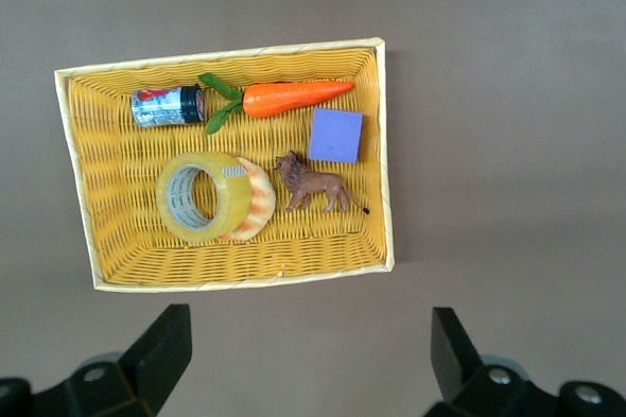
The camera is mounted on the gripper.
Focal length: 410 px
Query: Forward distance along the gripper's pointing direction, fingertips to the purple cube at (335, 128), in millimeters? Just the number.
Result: 346
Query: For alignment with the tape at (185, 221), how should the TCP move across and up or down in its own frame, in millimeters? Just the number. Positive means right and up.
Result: [-186, -50]
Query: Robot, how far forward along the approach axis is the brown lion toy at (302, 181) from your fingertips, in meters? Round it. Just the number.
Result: 0.38
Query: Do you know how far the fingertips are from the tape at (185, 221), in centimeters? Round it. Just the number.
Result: 40
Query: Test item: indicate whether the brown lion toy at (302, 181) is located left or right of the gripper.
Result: left
